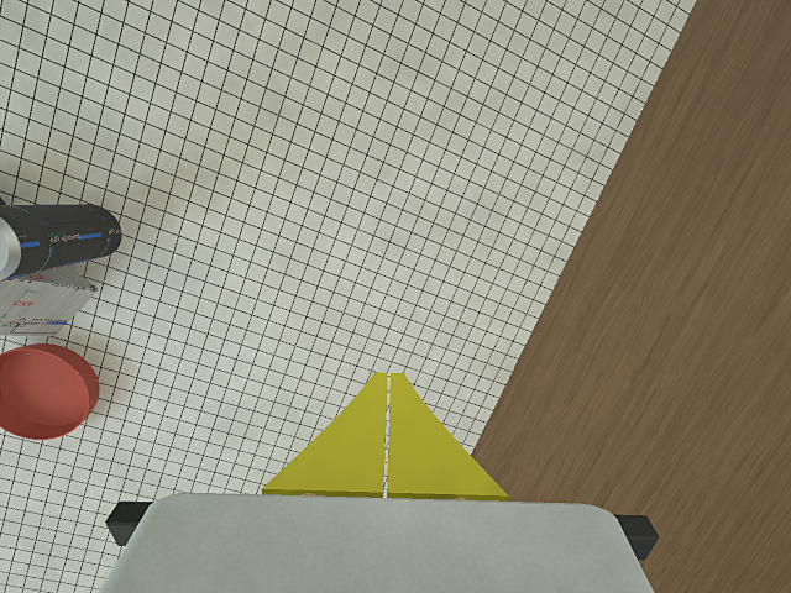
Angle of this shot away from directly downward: 16 degrees
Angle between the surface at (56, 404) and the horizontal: 0 degrees
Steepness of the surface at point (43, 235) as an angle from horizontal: 90 degrees
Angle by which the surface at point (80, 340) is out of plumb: 90 degrees
